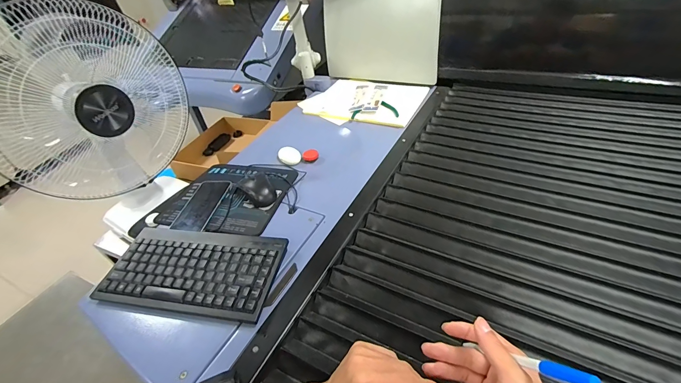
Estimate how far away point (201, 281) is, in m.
0.52
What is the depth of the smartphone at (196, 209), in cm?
67.3
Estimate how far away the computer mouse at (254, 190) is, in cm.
68.1
